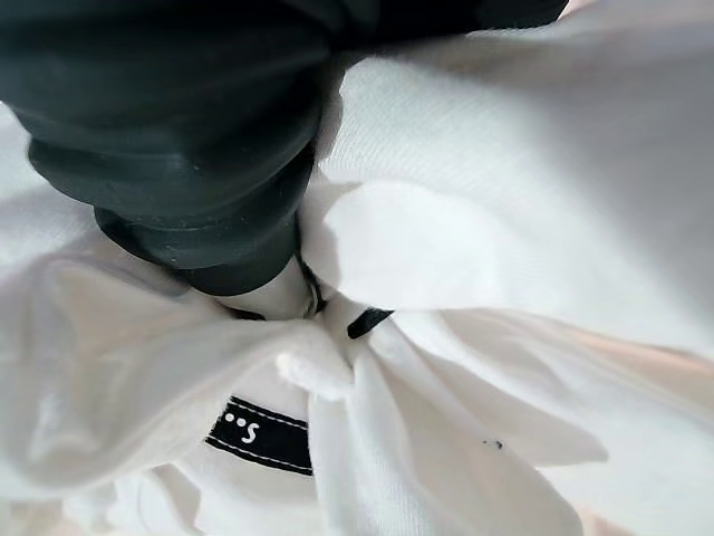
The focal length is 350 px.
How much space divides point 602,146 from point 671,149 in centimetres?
1.3

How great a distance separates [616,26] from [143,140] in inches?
3.49

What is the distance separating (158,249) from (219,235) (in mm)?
11

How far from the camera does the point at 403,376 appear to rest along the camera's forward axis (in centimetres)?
10.1

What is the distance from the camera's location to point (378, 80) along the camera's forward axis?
6.7 cm

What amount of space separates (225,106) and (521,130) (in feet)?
0.178

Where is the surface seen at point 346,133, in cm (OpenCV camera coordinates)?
(0.1, -2.9, 6.8)

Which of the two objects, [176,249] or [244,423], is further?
[244,423]

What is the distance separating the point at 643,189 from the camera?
0.223 ft

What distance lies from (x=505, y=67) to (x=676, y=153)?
36mm

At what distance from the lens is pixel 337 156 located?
69 mm

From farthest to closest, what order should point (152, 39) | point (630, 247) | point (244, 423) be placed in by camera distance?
point (244, 423)
point (630, 247)
point (152, 39)

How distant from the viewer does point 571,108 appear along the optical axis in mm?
66

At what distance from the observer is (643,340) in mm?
83

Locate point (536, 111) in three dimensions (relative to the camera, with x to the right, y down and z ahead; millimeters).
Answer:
(36, -32, 67)

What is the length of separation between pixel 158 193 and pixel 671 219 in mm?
100

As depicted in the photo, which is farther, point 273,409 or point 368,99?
point 273,409

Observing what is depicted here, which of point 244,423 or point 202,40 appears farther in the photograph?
point 244,423

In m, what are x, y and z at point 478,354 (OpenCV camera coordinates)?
(0.035, 0.019, 0.093)

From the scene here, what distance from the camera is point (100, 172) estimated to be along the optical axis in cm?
6.8

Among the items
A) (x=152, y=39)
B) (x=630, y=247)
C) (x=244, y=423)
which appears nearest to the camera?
(x=152, y=39)

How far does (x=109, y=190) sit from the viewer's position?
69 mm

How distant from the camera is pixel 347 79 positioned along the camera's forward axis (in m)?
0.067
